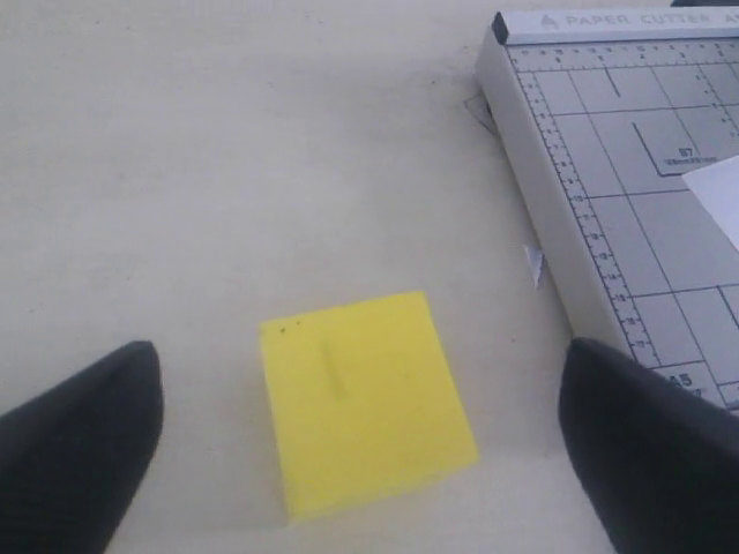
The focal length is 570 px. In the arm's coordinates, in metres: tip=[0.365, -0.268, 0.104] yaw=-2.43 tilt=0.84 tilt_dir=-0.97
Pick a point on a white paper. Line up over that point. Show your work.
White paper: pixel (714, 184)
Spot straight below the gripper: (347, 446)
Gap right in the image ≈ 0.180 m
Gap up in the image ≈ 0.132 m
Image right, in the arm's axes = (cos(yaw), sin(yaw)) = (cos(-2.43), sin(-2.43)) = (-0.757, -0.653)
Image up, in the arm's axes = (-sin(yaw), cos(yaw)) = (0.653, -0.757)
Move = gap right · image right + gap up · image up = 0.180 · (-0.757, -0.653) + 0.132 · (0.653, -0.757) = (-0.050, -0.217) m
New position = tip + move = (0.365, -0.268) + (-0.050, -0.217) = (0.315, -0.485) m
Length of the move = √((-0.050)² + (-0.217)²) = 0.223 m
Already lined up (within 0.02 m)? 0.223 ≥ 0.02, so no
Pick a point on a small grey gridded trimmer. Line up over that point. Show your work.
Small grey gridded trimmer: pixel (612, 103)
Spot straight below the gripper: (347, 446)
Gap right in the image ≈ 0.139 m
Gap up in the image ≈ 0.181 m
Image right, in the arm's axes = (cos(yaw), sin(yaw)) = (cos(-2.43), sin(-2.43)) = (-0.757, -0.653)
Image up, in the arm's axes = (-sin(yaw), cos(yaw)) = (0.653, -0.757)
Move = gap right · image right + gap up · image up = 0.139 · (-0.757, -0.653) + 0.181 · (0.653, -0.757) = (0.013, -0.228) m
New position = tip + move = (0.365, -0.268) + (0.013, -0.228) = (0.378, -0.496) m
Length of the move = √(0.013² + (-0.228)²) = 0.228 m
Already lined up (within 0.02 m)? 0.228 ≥ 0.02, so no
